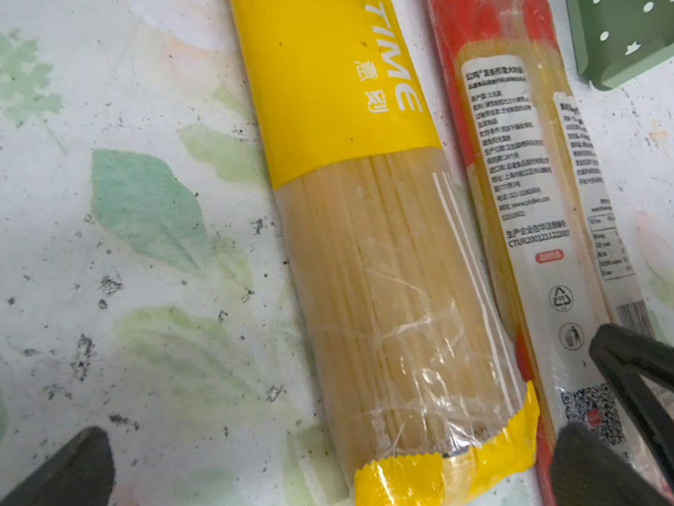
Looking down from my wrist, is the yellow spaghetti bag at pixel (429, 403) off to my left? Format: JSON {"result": false}
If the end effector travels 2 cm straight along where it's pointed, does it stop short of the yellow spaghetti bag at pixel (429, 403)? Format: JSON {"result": true}
